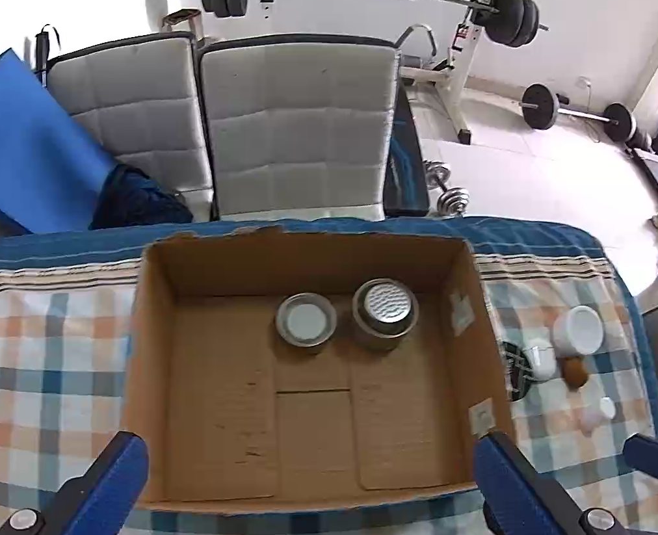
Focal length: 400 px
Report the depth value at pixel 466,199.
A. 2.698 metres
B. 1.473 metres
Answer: B
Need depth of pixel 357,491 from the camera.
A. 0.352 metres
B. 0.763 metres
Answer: A
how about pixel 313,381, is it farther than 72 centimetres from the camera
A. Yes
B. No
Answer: B
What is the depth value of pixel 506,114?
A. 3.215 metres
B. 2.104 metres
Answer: B
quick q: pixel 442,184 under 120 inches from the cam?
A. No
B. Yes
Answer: B
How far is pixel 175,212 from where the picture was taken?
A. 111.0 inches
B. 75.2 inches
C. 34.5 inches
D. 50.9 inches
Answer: C
